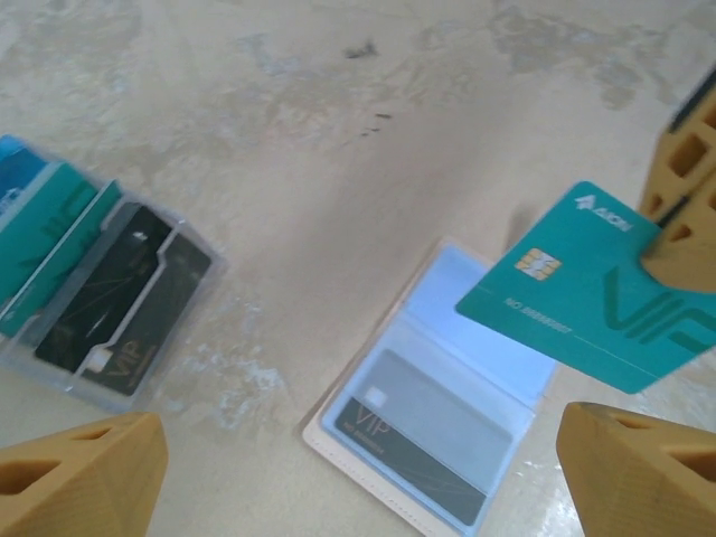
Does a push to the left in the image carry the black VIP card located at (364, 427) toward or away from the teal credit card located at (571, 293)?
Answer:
away from
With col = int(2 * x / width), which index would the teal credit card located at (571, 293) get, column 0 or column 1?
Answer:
column 1
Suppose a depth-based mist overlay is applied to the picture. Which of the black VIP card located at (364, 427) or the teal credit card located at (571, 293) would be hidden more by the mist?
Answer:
the black VIP card
